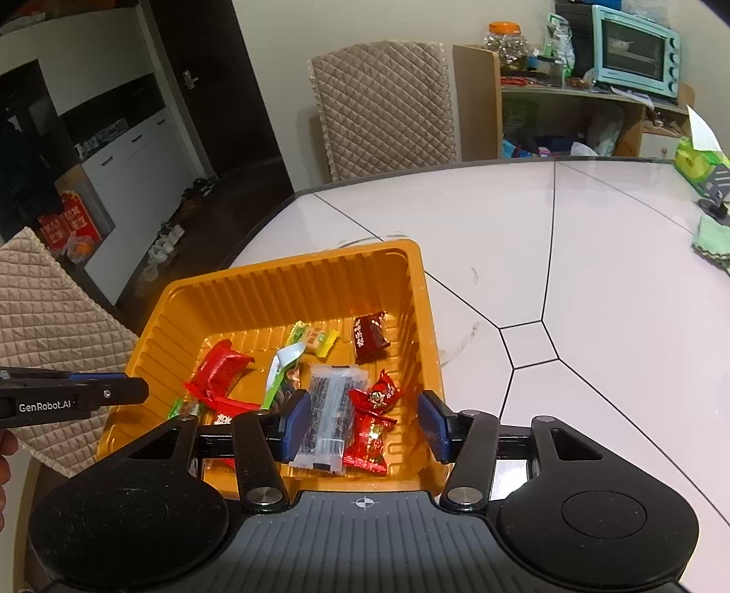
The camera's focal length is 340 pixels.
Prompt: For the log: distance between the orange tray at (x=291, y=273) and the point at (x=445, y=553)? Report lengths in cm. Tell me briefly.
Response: Somewhere around 29.2 centimetres.

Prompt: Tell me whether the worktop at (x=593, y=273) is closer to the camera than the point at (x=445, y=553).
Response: No.

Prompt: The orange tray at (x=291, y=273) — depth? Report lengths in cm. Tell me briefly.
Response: The depth is 31.3 centimetres.

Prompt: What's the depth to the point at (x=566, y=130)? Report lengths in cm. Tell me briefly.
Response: Somewhere near 111.2 centimetres.

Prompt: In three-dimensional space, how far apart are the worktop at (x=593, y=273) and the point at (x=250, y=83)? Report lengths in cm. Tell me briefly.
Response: My estimate is 286.8 centimetres.

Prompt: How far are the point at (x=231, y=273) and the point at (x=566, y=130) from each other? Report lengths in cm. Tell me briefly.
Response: That's roughly 147.4 centimetres.

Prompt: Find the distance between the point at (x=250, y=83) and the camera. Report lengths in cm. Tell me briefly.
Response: That's 218.0 centimetres.

